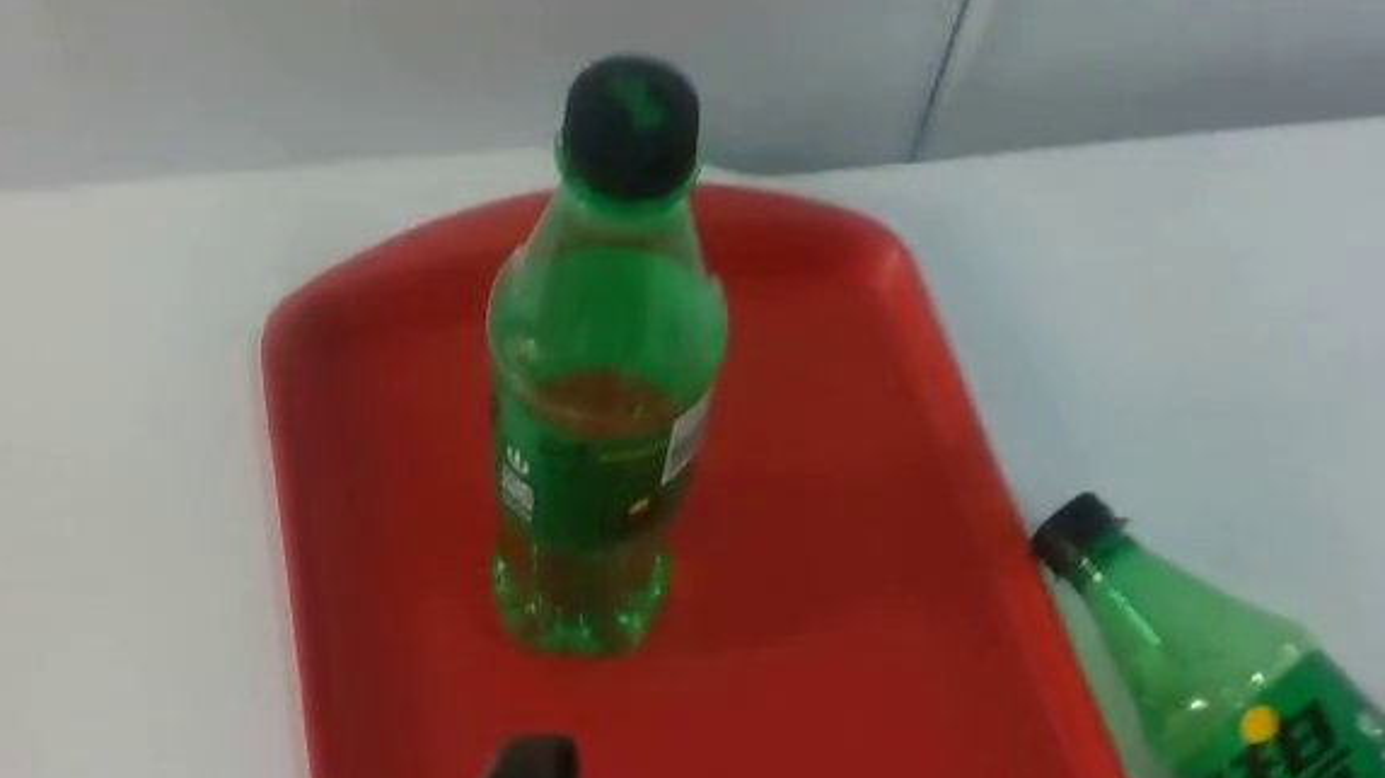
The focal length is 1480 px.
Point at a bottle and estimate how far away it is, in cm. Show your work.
Position in the image: (607, 322)
Edge pixels: (491, 356), (721, 356)
Apparent span = 721 − 491 = 230 px
Actual span ≈ 5.7 cm
Distance = focal length × actual span / apparent span = 1480 × 5.7 / 230 = 36.7 cm
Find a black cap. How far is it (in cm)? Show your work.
Position in the image: (629, 112)
Edge pixels: (629, 56), (629, 199)
Apparent span = 199 − 56 = 143 px
Actual span ≈ 2.9 cm
Distance = focal length × actual span / apparent span = 1480 × 2.9 / 143 = 30.0 cm
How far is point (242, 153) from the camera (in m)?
0.592
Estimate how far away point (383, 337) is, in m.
0.559
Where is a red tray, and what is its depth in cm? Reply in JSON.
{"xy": [849, 764], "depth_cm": 48.9}
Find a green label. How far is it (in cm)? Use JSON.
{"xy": [1291, 776], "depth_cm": 44.7}
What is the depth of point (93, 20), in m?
0.523
